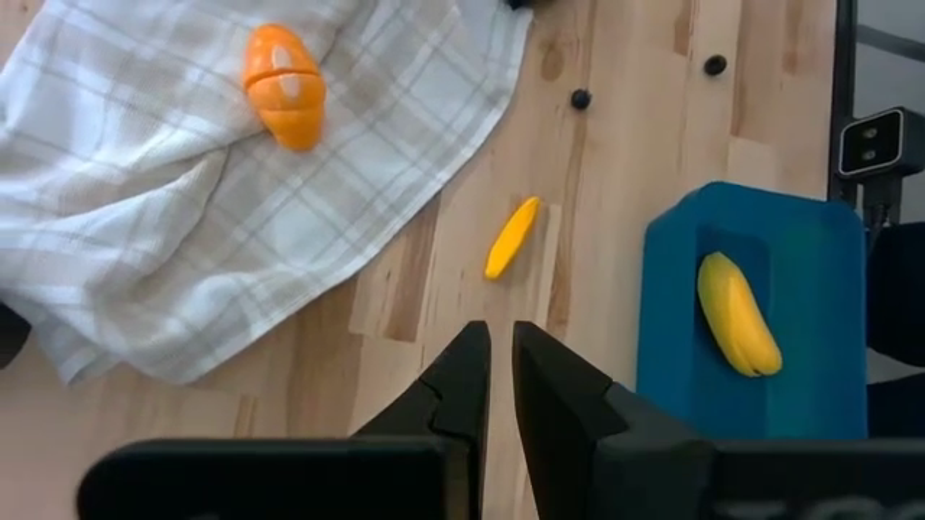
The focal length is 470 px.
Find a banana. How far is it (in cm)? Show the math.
Pixel: (743, 337)
Endpoints: (706, 257), (761, 375)
Span in the image = √((761 - 706)² + (375 - 257)²) = 130 px
Physical span ≈ 9.1 cm
Depth = focal length × physical span / span in the image = 470 × 9.1 / 130 = 32.9 cm
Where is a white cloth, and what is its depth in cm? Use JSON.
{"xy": [181, 228], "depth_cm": 26.5}
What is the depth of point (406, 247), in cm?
31.7
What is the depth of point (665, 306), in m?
0.307
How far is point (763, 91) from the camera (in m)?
0.388
